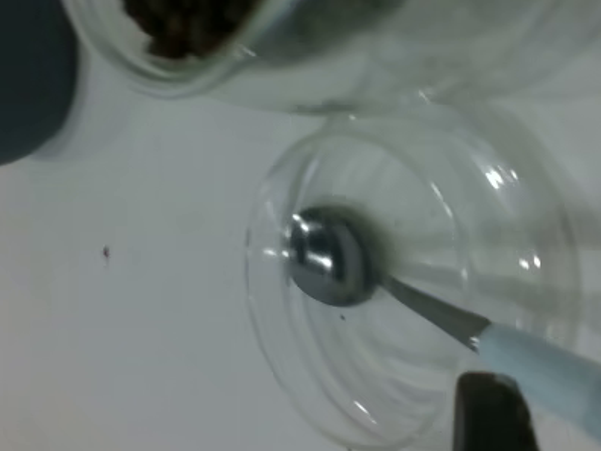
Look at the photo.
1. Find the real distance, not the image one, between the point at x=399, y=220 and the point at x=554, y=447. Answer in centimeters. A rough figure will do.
approximately 6 cm
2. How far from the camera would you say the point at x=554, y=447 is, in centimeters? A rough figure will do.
approximately 20 cm
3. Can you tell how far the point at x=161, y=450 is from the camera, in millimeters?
approximately 332 mm
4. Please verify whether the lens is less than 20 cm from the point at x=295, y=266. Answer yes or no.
no
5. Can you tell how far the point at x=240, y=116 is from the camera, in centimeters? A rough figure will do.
approximately 28 cm
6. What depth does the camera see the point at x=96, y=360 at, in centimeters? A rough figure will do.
approximately 36 cm
